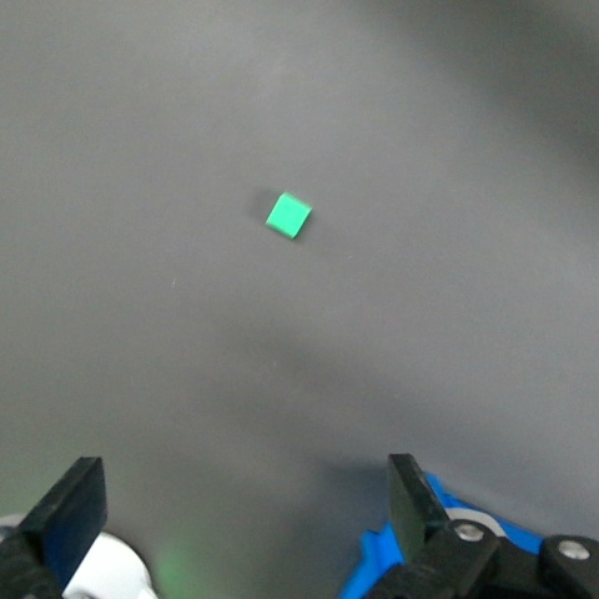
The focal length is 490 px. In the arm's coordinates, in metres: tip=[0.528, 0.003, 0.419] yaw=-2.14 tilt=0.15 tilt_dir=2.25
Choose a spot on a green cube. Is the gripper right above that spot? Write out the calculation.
Green cube: pixel (287, 219)
Spot straight below the gripper: (286, 275)
Error right in the image ≈ 0.002 m
Error up in the image ≈ 0.067 m
Image right, in the arm's axes = (cos(yaw), sin(yaw)) = (cos(-2.14), sin(-2.14)) = (-0.539, -0.842)
Image up, in the arm's axes = (-sin(yaw), cos(yaw)) = (0.842, -0.539)
Move = error right * image right + error up * image up = 0.002 * (-0.539, -0.842) + 0.067 * (0.842, -0.539) = (0.055, -0.038) m
Target = tip + move = (0.528, 0.003) + (0.055, -0.038) = (0.583, -0.035) m
Distance to move = sqrt(0.055^2 + (-0.038)^2) = 0.067 m
Lined up (within 0.02 m)? 0.067 >= 0.02, so no
